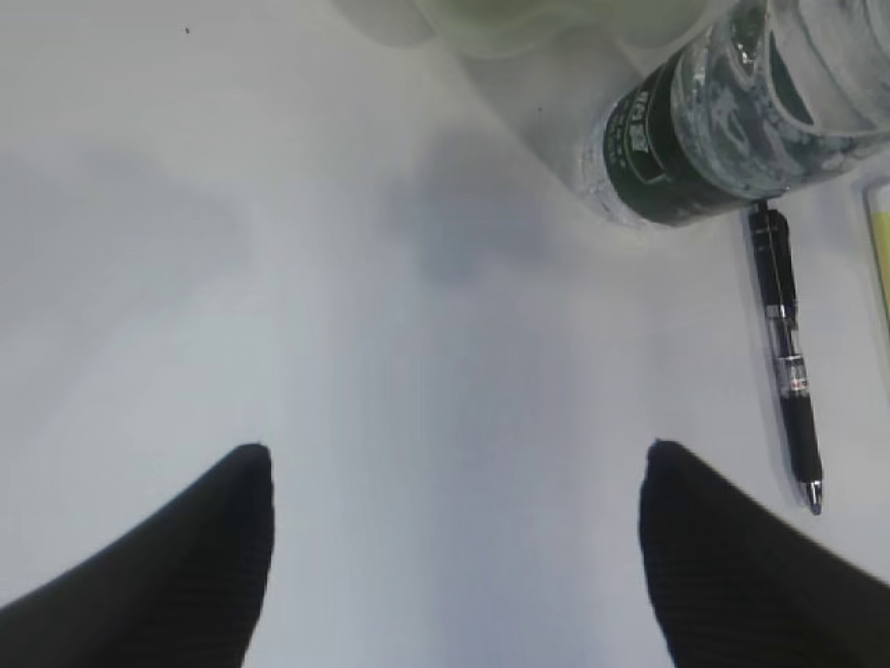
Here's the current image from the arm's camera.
fingertips to the bottle located at [723, 125], forward component along the tool axis only in inches?
Answer: 3.9 in.
The bottle located at [723, 125]: lateral and vertical shift needed to align the TCP in inches?
Answer: Right 3.0 in, up 2.0 in.
